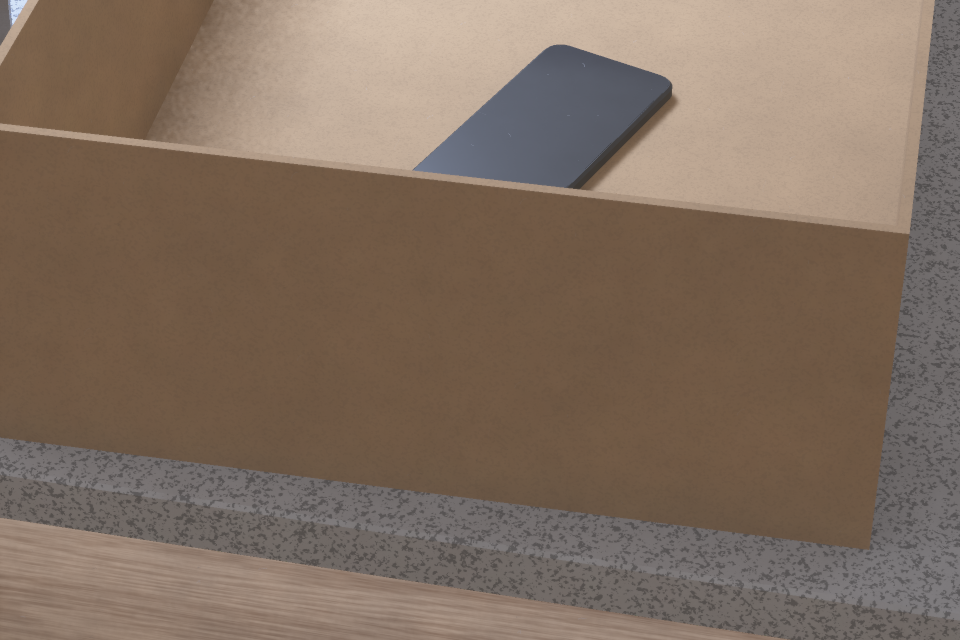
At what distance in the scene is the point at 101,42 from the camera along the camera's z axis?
1395mm

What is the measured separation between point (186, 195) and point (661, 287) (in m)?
0.20

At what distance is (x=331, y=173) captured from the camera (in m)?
1.19

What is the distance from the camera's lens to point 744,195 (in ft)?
4.80

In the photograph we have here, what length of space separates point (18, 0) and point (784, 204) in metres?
0.46

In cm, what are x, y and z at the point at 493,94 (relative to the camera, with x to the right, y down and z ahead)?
(0.7, -12.1, 153.6)

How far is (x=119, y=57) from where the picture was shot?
1430 mm

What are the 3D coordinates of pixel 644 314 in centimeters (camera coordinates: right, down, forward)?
(6.9, -0.2, 120.0)

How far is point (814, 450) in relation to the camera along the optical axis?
1.23 meters

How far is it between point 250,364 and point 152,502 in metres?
0.08

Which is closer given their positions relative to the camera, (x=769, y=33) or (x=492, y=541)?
(x=492, y=541)

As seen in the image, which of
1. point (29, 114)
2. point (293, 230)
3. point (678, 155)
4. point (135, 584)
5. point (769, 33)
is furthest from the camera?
point (135, 584)

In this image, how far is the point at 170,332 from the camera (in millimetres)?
1252

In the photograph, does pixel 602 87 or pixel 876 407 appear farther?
pixel 602 87

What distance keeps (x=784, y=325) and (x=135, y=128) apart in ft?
1.41

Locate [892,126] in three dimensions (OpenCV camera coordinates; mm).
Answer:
(218, -102, 1516)

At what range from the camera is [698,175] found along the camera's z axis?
1477 mm

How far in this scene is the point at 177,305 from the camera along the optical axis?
1.24 meters

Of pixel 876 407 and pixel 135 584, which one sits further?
pixel 135 584

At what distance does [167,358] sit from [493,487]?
0.15 m

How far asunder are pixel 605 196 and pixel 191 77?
0.44 meters

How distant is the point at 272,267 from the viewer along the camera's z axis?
48.05 inches

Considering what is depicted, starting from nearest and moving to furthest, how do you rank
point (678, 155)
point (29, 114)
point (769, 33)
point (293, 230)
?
point (293, 230) → point (29, 114) → point (678, 155) → point (769, 33)
